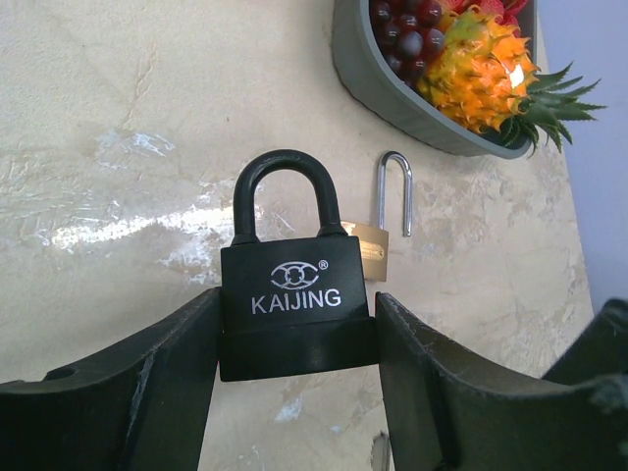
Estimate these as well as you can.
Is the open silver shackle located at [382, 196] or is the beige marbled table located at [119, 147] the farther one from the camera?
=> Comparing the open silver shackle located at [382, 196] with the beige marbled table located at [119, 147], the object at greater depth is the open silver shackle.
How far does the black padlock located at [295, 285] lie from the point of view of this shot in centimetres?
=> The range from the camera to the black padlock located at [295, 285] is 13.5 centimeters.
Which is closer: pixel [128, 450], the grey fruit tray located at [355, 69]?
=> Comparing how far pixel [128, 450] and the grey fruit tray located at [355, 69] are from the camera, the nearer is pixel [128, 450].
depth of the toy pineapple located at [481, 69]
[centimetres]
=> Measured from the camera, the toy pineapple located at [481, 69] is 31.3 centimeters away.
